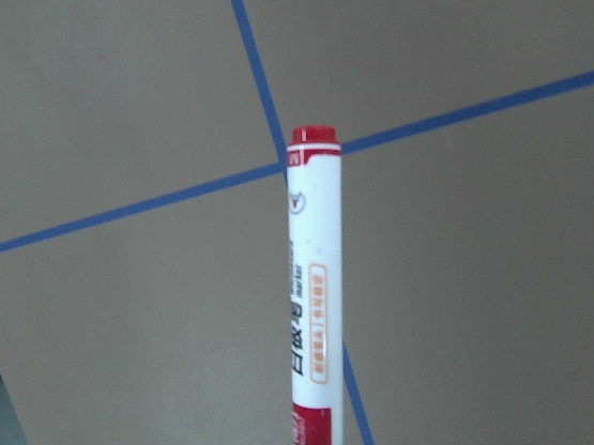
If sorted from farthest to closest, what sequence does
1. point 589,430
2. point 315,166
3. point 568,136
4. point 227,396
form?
point 227,396
point 589,430
point 568,136
point 315,166

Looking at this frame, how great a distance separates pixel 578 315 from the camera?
41.2 centimetres

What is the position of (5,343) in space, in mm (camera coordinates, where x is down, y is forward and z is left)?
(138, 551, 330)

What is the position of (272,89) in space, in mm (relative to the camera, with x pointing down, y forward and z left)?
(-117, 436, 22)

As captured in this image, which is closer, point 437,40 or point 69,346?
point 437,40

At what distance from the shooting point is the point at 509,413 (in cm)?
43.8

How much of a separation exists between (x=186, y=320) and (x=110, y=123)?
0.678ft

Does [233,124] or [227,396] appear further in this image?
[227,396]

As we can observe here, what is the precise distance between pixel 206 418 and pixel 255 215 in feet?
0.731

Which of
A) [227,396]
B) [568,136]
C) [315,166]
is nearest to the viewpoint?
[315,166]

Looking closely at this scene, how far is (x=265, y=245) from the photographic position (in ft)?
1.517

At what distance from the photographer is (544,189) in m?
0.402

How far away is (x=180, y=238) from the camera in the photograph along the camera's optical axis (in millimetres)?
481

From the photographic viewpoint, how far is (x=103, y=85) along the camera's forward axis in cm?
47.1

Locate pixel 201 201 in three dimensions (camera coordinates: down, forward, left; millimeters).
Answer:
(-20, 469, 90)

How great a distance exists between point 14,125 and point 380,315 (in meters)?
0.410

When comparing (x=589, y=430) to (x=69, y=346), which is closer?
(x=589, y=430)

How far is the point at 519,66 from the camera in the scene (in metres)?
0.392

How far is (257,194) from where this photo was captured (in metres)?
0.456

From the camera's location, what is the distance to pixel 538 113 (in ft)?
1.292

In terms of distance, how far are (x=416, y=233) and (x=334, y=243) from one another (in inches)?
12.25

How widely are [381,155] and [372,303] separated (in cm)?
13.2

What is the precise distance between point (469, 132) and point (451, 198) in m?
0.055
